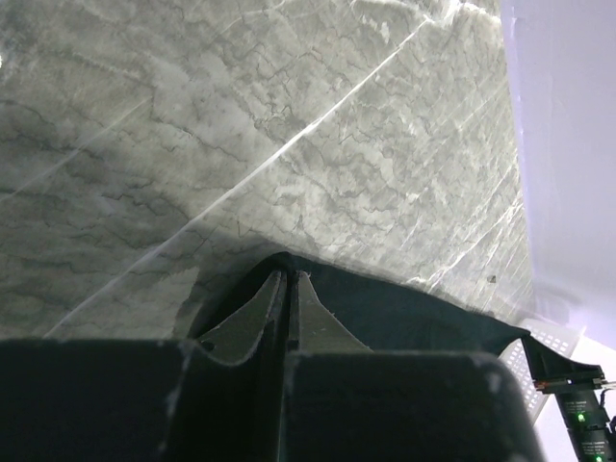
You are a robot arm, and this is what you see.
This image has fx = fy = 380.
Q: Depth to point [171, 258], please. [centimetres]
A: Around 13.3 centimetres.
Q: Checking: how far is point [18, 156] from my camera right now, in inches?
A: Somewhere near 3.6 inches.
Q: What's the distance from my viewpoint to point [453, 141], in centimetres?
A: It's roughly 25.3 centimetres from the lens.
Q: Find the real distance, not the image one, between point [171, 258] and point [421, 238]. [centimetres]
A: Just about 19.4 centimetres.
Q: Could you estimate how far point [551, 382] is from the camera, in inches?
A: Maybe 24.2 inches.
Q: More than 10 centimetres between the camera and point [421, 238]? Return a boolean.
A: true
